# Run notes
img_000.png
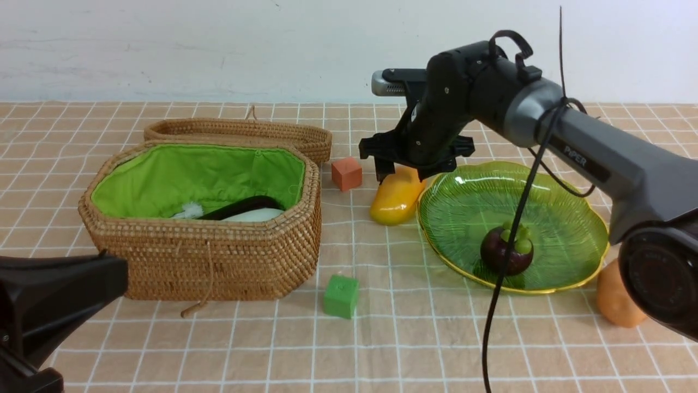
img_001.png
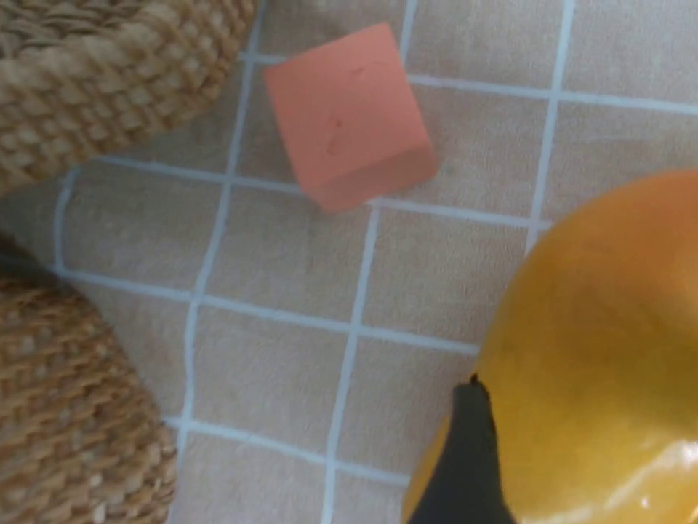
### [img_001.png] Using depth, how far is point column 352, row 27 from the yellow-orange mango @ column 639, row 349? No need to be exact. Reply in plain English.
The distance separating point column 352, row 27 and the yellow-orange mango @ column 639, row 349 is roughly 136 millimeters.

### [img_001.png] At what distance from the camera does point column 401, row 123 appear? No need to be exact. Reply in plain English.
Relative to the camera, point column 401, row 123 sits at a depth of 172 millimeters.

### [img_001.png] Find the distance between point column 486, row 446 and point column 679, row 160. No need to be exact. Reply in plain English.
The distance separating point column 486, row 446 and point column 679, row 160 is roughly 137 millimeters.

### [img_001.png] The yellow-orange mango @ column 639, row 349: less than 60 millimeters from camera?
No.

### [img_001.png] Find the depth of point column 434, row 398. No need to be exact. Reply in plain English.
Along the camera's viewing axis, point column 434, row 398 is 195 millimeters out.

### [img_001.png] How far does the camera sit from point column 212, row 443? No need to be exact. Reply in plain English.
The distance from the camera to point column 212, row 443 is 206 millimeters.

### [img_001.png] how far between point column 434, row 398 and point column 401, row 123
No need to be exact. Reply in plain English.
The straight-line distance between point column 434, row 398 and point column 401, row 123 is 81 millimeters.

